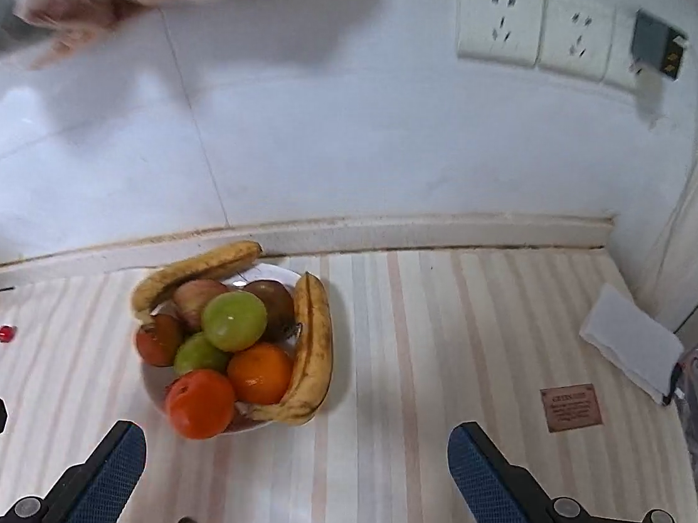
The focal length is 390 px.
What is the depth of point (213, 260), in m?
0.422
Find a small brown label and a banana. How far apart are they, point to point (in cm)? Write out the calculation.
Small brown label: pixel (571, 407), depth ≈ 32.0 cm
Banana: pixel (226, 260), depth ≈ 42.1 cm
Gap across the image ≈ 39.4 cm
Depth gap = 42.1 - 32.0 = 10.1 cm
Straight-line distance = sqrt(gap across the image^2 + depth gap^2) = sqrt(39.4^2 + 10.1^2) = 40.7 cm
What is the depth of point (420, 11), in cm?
24.7
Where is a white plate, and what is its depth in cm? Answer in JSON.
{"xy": [157, 379], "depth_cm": 38.9}
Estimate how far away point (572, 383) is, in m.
0.334
